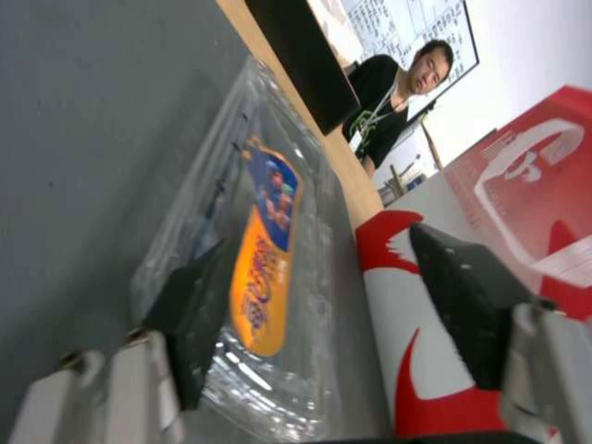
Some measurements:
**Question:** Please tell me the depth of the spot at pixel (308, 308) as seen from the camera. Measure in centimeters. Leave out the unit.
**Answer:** 23.6

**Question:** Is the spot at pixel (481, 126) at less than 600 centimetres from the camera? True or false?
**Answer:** true

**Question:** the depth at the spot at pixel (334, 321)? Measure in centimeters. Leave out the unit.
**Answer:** 27.2

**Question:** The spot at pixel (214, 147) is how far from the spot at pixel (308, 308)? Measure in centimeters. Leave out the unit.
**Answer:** 11.5

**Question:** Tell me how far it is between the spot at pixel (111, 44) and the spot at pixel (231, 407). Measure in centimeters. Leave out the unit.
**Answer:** 16.4

